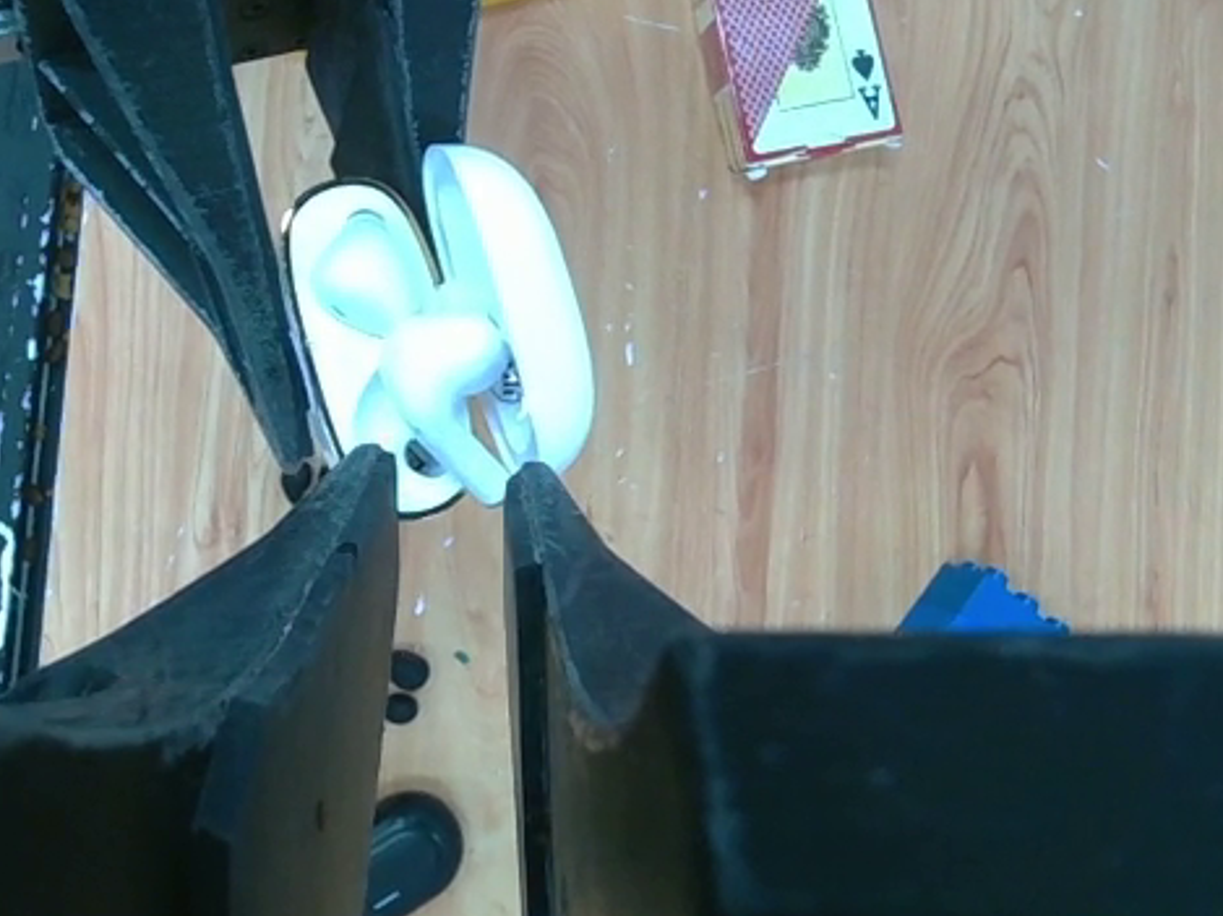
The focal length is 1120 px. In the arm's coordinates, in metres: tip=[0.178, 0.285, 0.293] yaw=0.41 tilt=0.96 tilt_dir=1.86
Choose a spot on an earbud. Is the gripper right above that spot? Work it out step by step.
Earbud: at (444, 356)
Where the gripper would land: (431, 473)
Gap right in the image ≈ 0.000 m
Gap up in the image ≈ 0.016 m
Image right, in the arm's axes = (cos(yaw), sin(yaw)) = (cos(0.41), sin(0.41)) = (0.917, 0.399)
Image up, in the arm's axes = (-sin(yaw), cos(yaw)) = (-0.399, 0.917)
Move = gap right * image right + gap up * image up = 0.000 * (0.917, 0.399) + 0.016 * (-0.399, 0.917) = (-0.006, 0.015) m
Target = tip + move = (0.178, 0.285) + (-0.006, 0.015) = (0.172, 0.300) m
Length of the move = sqrt((-0.006)^2 + 0.015^2) = 0.016 m
Lined up (within 0.02 m)? 0.016 < 0.02, so yes
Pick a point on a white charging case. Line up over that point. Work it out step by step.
White charging case: at (499, 257)
Where the gripper would land: (431, 473)
Gap right in the image ≈ 0.009 m
Gap up in the image ≈ 0.031 m
Image right, in the arm's axes = (cos(yaw), sin(yaw)) = (cos(0.41), sin(0.41)) = (0.917, 0.399)
Image up, in the arm's axes = (-sin(yaw), cos(yaw)) = (-0.399, 0.917)
Move = gap right * image right + gap up * image up = 0.009 * (0.917, 0.399) + 0.031 * (-0.399, 0.917) = (-0.004, 0.032) m
Target = tip + move = (0.178, 0.285) + (-0.004, 0.032) = (0.174, 0.317) m
Length of the move = sqrt((-0.004)^2 + 0.032^2) = 0.032 m
Lined up before the move (within 0.02 m)? 0.032 >= 0.02, so no
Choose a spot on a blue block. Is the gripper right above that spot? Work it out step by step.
Blue block: at (968, 604)
Where the gripper would land: (431, 473)
Gap right in the image ≈ 0.223 m
Gap up in the image ≈ -0.061 m
Image right, in the arm's axes = (cos(yaw), sin(yaw)) = (cos(0.41), sin(0.41)) = (0.917, 0.399)
Image up, in the arm's axes = (-sin(yaw), cos(yaw)) = (-0.399, 0.917)
Move = gap right * image right + gap up * image up = 0.223 * (0.917, 0.399) + (-0.061) * (-0.399, 0.917) = (0.229, 0.033) m
Target = tip + move = (0.178, 0.285) + (0.229, 0.033) = (0.407, 0.318) m
Length of the move = sqrt(0.229^2 + 0.033^2) = 0.231 m
Lined up (within 0.02 m)? 0.231 >= 0.02, so no
